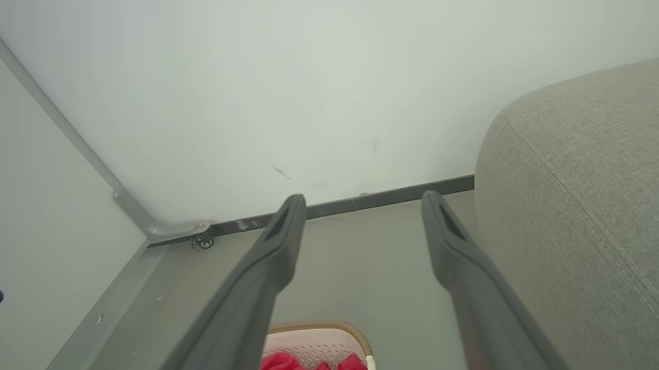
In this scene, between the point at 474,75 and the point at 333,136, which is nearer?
the point at 474,75

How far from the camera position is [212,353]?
0.060 m

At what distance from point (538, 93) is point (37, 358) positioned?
3.412ft

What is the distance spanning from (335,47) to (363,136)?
198 mm

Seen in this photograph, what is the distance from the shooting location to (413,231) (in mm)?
718

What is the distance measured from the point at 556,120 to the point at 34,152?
1022 millimetres

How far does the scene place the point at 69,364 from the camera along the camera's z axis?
2.129ft

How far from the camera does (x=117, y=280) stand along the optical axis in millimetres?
805

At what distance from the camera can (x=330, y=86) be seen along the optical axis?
65.9 centimetres

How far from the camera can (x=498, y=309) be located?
6.4 centimetres

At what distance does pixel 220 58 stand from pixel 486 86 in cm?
55.7

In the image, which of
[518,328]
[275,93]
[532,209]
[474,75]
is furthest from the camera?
[275,93]

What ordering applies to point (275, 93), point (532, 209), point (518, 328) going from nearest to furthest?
point (518, 328) → point (532, 209) → point (275, 93)

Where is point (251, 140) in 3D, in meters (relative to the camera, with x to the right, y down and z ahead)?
(-0.192, -0.109, 0.766)

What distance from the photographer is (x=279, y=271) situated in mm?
86

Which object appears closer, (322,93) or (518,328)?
(518,328)

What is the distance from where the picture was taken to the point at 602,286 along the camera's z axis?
0.621 ft

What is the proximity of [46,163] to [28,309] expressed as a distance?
0.341m

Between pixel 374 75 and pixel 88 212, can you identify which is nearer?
pixel 374 75

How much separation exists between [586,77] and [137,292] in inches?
43.41

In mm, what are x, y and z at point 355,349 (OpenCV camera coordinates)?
(41, 256, 433)

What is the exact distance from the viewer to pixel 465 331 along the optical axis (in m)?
0.068

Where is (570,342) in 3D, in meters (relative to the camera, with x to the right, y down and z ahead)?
(0.194, 0.126, 0.208)
